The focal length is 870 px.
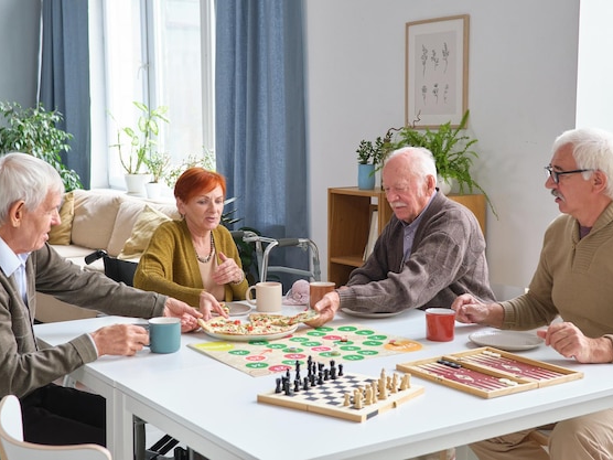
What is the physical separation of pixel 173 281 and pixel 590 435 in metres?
1.54

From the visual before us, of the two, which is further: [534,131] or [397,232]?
[534,131]

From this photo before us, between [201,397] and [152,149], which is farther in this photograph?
[152,149]

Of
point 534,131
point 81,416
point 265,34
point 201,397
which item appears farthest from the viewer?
point 265,34

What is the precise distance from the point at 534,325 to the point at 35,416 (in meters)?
1.52

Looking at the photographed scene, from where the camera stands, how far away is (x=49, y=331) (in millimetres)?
2563

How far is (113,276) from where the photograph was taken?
163 inches

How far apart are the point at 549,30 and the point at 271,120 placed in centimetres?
200

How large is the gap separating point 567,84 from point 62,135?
472 centimetres

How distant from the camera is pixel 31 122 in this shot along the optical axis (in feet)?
23.3

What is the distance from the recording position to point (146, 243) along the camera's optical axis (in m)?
5.39

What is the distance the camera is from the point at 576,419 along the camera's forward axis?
2218 millimetres

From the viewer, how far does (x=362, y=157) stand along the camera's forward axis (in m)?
4.47

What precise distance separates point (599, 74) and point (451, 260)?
140 cm

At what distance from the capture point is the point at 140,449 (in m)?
2.57

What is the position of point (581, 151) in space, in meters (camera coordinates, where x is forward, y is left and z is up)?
(2.52, -0.80, 0.23)

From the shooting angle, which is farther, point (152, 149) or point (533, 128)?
point (152, 149)

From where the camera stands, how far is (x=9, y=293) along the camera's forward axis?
2.18 meters

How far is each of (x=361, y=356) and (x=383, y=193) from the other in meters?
2.06

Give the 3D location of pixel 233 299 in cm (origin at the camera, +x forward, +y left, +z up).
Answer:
(320, 27, -26)

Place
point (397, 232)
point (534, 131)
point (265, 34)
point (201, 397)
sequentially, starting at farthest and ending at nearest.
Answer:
point (265, 34) → point (534, 131) → point (397, 232) → point (201, 397)

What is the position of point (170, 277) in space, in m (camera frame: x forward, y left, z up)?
(3.08, 0.48, -0.17)

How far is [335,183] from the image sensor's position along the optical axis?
5.03 metres
